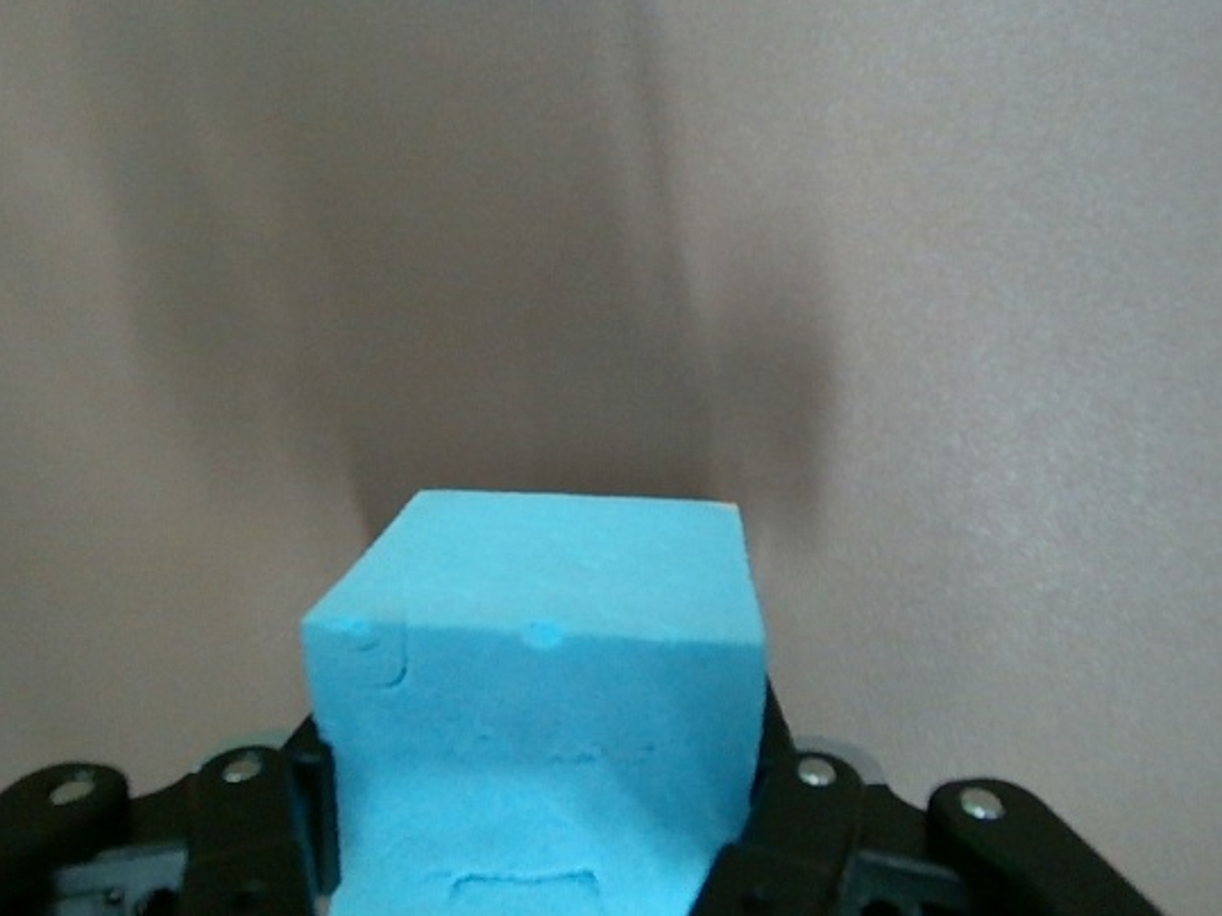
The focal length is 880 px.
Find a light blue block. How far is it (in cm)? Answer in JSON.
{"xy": [536, 667], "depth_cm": 11.3}
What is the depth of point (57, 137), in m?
0.187
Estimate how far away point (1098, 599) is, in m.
0.169
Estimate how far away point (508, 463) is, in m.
0.184
